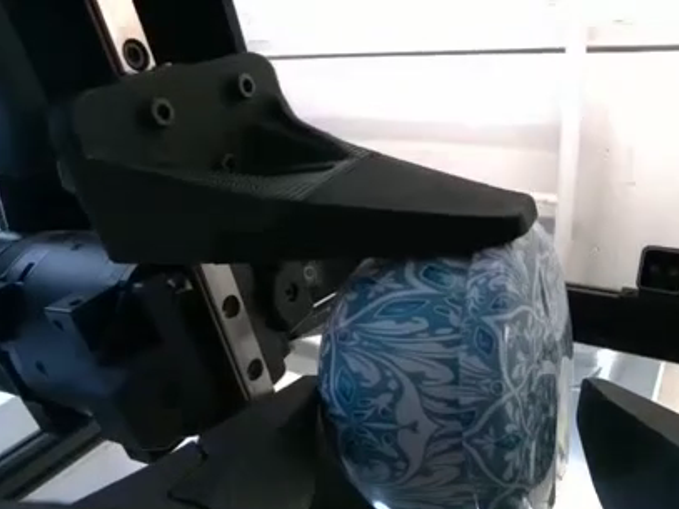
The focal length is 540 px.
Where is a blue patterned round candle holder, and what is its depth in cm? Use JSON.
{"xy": [446, 367], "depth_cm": 8.8}
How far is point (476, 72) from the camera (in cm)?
153.5
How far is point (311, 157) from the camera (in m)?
0.118
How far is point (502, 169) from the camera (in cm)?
161.6
